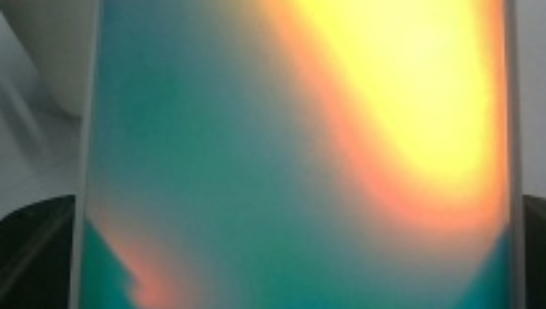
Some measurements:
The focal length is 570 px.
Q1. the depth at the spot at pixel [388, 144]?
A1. around 85 mm

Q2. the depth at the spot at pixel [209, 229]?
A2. around 81 mm

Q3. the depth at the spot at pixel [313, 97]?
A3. around 85 mm

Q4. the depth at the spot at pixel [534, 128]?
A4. around 304 mm

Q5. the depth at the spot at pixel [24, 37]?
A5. around 301 mm

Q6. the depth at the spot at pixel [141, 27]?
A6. around 87 mm

